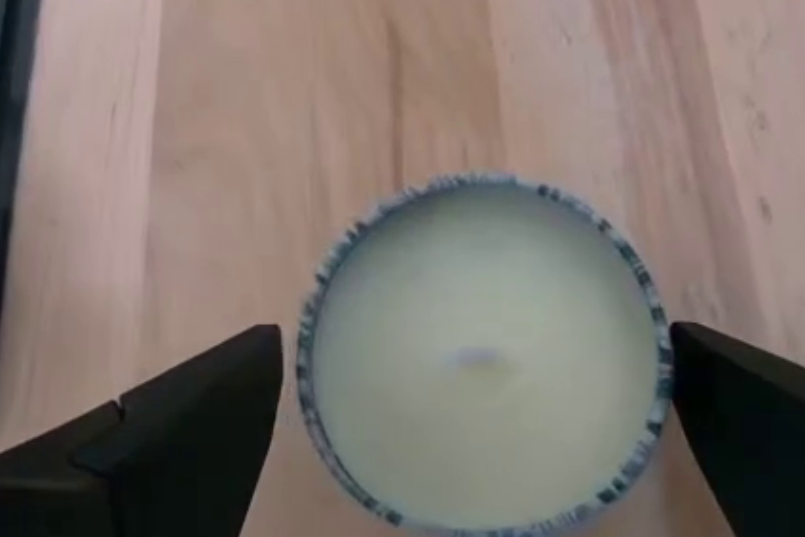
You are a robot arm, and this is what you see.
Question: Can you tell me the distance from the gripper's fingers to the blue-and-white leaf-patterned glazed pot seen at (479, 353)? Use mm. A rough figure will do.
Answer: 4 mm

